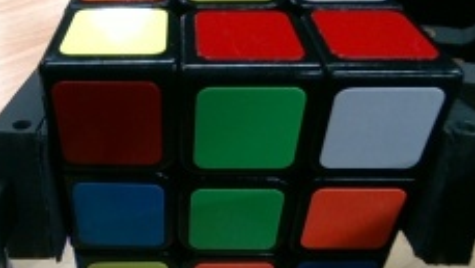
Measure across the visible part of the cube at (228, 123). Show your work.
Actual size ≈ 6.1 cm
Edge pixels: (50, 128), (441, 119)
Size in pixels = √((441 - 50)² + (128 - 119)²) = 391 px
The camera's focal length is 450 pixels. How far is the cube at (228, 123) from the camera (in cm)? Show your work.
Distance from the camera = focal length · actual size / size in pixels = 450 · 6.1 / 391 = 7.0 cm
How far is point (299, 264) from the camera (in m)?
0.086
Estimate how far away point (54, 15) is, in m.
0.390
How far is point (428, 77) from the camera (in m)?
0.066
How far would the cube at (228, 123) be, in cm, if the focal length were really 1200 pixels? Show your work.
Distance from the camera = focal length · actual size / size in pixels = 1200 · 6.1 / 391 = 18.7 cm
